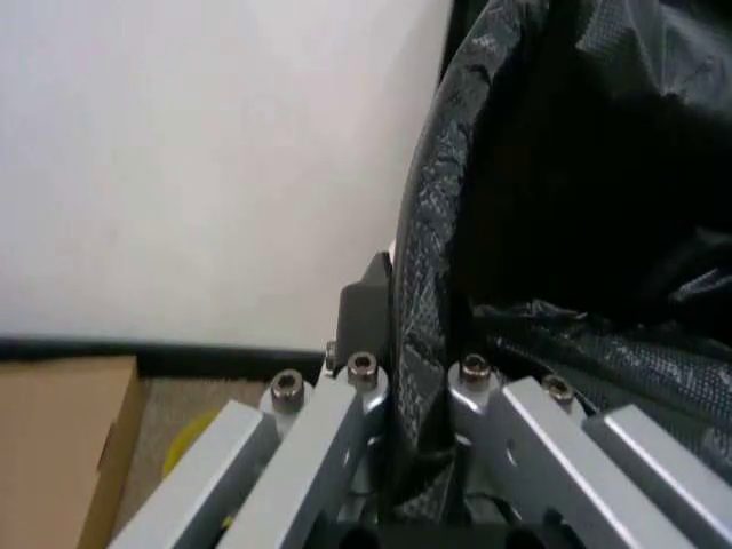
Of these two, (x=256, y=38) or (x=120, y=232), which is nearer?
(x=256, y=38)

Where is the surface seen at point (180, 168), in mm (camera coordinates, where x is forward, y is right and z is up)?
(417, -207, 94)

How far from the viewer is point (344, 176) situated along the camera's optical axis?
1.440 feet

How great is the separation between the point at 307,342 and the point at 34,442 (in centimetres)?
32.0

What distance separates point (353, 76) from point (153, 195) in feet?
0.830

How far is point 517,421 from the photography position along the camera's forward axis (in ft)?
0.251

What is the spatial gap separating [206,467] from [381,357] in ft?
0.155

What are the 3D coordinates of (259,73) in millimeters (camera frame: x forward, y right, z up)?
(381, -107, 159)

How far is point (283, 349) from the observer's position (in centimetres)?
55.0

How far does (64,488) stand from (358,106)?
0.429 m

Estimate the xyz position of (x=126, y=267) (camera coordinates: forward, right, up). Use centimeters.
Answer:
(46.7, -30.0, 1.1)

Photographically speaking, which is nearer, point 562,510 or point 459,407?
point 562,510

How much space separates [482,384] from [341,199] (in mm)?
378

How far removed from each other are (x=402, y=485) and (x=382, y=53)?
0.363 metres

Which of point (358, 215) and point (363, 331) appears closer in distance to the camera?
point (363, 331)

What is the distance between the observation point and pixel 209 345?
0.537m

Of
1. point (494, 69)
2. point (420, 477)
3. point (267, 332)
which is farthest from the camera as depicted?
point (267, 332)

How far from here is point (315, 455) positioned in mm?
68

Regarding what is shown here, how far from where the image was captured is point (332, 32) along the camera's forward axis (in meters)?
0.370

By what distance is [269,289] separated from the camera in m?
0.502

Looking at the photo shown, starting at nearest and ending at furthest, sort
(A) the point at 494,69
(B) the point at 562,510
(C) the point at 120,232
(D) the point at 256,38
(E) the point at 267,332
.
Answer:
(B) the point at 562,510, (A) the point at 494,69, (D) the point at 256,38, (C) the point at 120,232, (E) the point at 267,332

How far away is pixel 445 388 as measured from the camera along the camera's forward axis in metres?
0.091

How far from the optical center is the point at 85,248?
0.451m
